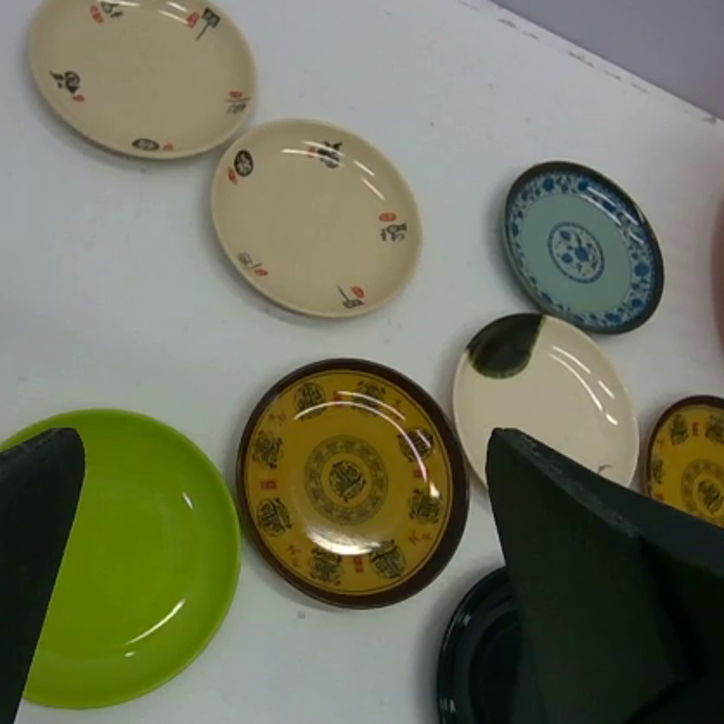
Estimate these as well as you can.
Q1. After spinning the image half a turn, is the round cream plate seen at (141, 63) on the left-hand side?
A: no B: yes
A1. A

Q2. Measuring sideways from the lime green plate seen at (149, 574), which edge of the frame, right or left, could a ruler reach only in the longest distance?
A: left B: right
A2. B

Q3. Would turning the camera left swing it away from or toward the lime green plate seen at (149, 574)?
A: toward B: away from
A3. A

